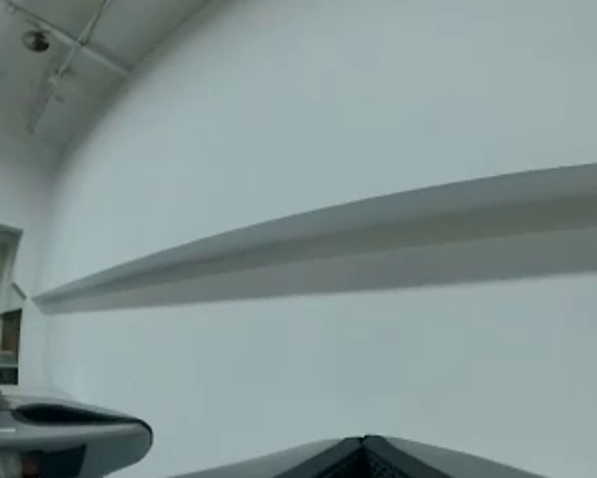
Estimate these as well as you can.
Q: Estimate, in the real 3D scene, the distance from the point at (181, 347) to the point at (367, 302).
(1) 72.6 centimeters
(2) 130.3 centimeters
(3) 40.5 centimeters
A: 1
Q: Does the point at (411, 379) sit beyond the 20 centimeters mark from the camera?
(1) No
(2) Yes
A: 2
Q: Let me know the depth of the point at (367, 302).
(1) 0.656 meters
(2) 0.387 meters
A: 1
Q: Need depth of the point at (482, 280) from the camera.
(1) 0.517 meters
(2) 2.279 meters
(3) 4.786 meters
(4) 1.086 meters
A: 1
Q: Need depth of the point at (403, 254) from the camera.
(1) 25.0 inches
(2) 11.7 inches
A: 1
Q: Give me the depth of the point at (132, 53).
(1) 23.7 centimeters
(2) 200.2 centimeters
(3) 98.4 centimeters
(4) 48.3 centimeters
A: 2
